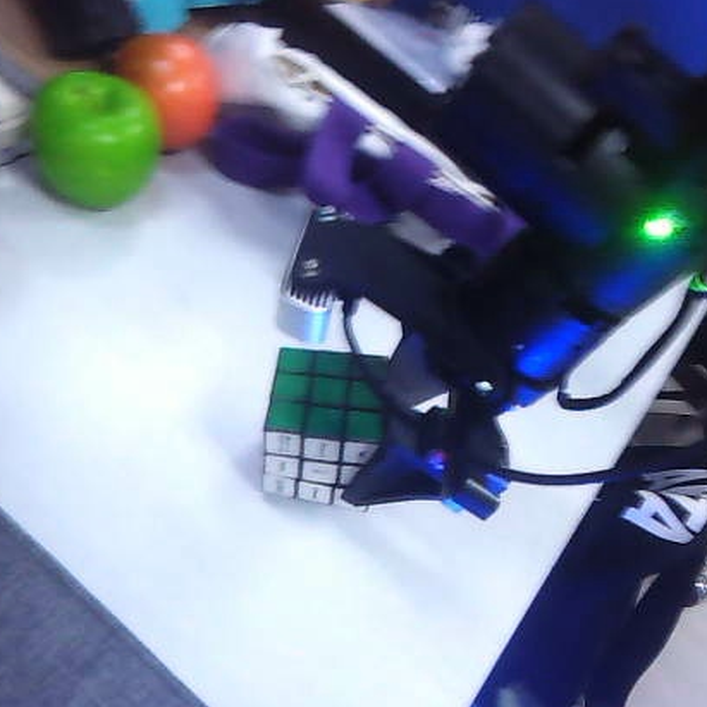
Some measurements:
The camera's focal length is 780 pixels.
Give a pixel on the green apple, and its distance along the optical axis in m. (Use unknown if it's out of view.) (93, 136), 0.464 meters
